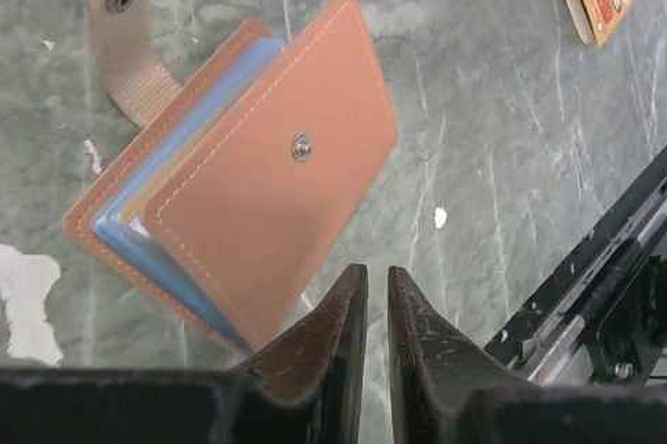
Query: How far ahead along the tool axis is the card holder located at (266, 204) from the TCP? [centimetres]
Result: 2.7 centimeters.
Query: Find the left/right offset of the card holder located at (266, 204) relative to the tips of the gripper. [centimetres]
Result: Left 3.7 centimeters.
